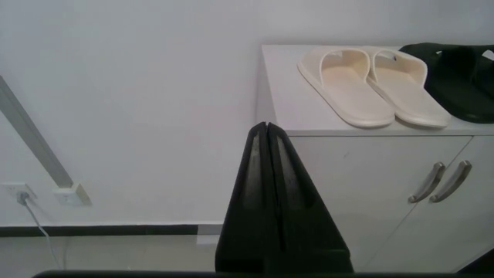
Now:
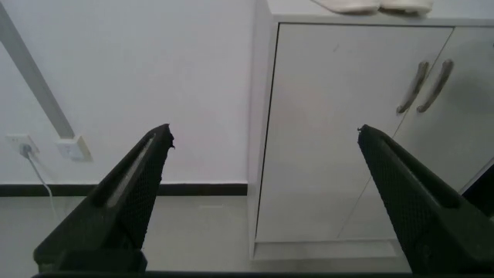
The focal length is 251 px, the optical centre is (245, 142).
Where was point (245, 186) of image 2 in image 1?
hidden
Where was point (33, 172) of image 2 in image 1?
[30, 216]
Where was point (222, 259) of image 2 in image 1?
out of view
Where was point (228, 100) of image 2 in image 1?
[231, 153]
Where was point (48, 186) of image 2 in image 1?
[43, 228]
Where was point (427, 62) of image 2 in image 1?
[442, 164]
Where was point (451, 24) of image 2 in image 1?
[469, 134]
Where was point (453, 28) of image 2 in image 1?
[472, 136]
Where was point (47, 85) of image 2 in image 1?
[44, 140]
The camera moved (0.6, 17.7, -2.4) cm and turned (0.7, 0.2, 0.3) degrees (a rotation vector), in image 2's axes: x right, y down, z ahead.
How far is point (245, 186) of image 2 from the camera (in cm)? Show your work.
In image 1: hidden, so can't triangulate
Depth ≈ 105.6 cm
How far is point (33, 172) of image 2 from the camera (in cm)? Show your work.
In image 1: (30, 216)
Lens distortion: small
Corrected for the turn = (30, 216) rotated by (-0.7, -0.2, -0.3) degrees = (28, 221)
Parallax in y = 221 − 172 = 49 px
Pixels from centre = 221 − 142 = 79 px
Depth = (focal length × move down − pixels from centre × move ahead) ÷ parallax = (251 × 17.7 − 79 × (-2.4)) ÷ 49 = (4442.7 − (-189.6)) ÷ 49 = 4632.3 ÷ 49 = 94.5 cm
